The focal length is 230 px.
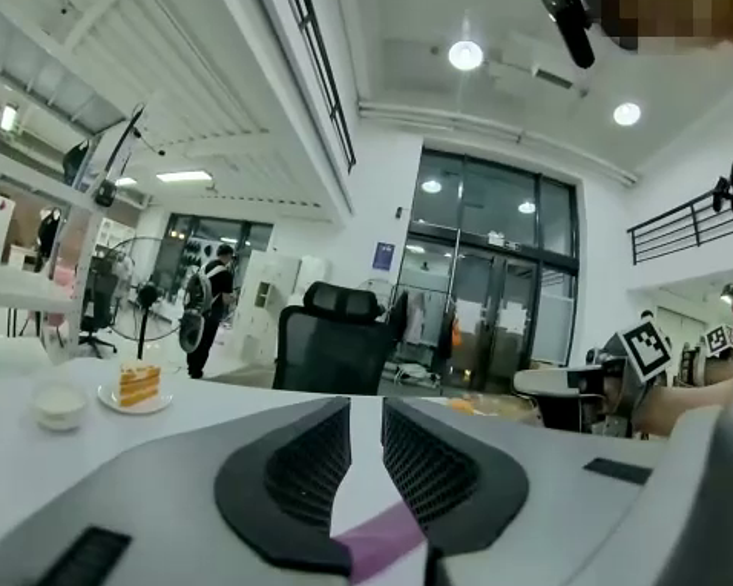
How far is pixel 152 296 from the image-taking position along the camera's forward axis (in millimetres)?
1281

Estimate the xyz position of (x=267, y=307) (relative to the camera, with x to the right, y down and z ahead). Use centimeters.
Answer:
(-153.9, 23.7, 344.4)

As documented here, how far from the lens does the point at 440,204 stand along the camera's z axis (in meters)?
4.111

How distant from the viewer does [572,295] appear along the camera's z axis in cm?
365.8

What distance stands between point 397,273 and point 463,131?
3.180m

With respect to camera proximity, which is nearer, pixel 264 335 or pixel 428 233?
pixel 264 335

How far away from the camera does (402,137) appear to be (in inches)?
158.36

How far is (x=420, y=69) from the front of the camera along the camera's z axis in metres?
3.041

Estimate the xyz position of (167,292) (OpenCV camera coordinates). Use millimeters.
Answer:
(-4088, 30, 3912)

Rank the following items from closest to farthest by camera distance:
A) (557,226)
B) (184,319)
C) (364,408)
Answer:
(364,408)
(184,319)
(557,226)

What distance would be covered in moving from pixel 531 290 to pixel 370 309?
4.020 meters

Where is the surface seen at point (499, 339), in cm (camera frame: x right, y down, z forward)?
(231.5, 83.8, 371.1)

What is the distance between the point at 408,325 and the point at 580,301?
340.3cm

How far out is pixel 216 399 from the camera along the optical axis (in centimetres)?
45.4

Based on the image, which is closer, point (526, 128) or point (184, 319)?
point (184, 319)

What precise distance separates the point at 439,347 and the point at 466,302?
0.917 meters

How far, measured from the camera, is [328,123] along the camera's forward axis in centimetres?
208.7

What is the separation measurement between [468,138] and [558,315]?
3.842 m

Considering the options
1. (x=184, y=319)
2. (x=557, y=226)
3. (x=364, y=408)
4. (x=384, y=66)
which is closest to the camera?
(x=364, y=408)

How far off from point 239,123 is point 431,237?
3406 millimetres

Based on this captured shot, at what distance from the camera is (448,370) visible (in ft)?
12.223

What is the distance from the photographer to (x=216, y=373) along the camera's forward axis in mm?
2539

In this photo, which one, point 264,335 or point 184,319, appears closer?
point 184,319
